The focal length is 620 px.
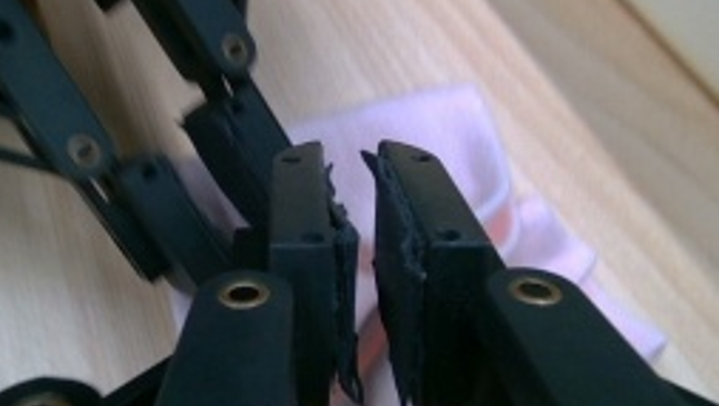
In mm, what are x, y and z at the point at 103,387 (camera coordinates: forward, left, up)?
(133, 56, -40)

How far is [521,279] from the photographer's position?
6.6cm

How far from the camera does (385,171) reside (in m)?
0.084

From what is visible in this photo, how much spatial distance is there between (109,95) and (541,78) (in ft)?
0.418

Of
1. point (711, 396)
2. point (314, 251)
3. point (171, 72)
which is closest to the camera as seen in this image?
point (314, 251)

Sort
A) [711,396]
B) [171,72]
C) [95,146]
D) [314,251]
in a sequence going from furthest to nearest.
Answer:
[171,72], [711,396], [95,146], [314,251]

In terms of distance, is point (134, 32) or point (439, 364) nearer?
point (439, 364)

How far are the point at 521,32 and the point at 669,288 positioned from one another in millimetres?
86

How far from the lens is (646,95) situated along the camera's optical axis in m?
0.191

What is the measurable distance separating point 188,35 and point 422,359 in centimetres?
7.9

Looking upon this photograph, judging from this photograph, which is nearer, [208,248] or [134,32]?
[208,248]

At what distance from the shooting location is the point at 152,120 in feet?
0.542

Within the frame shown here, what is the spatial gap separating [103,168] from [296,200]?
0.049 metres

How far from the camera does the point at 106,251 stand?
0.147 m

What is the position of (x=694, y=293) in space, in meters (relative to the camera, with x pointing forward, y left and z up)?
(0.163, -0.082, -0.022)

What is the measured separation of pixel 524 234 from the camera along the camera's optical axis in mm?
163

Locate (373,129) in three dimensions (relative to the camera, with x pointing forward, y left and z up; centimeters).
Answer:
(17.2, -0.4, 2.1)

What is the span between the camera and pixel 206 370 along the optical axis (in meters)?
0.051

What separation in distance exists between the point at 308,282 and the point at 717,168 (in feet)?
0.517

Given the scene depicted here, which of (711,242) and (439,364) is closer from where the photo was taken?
(439,364)

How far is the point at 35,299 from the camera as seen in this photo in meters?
0.140

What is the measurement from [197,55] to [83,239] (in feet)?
0.194

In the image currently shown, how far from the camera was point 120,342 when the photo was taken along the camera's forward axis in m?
0.138
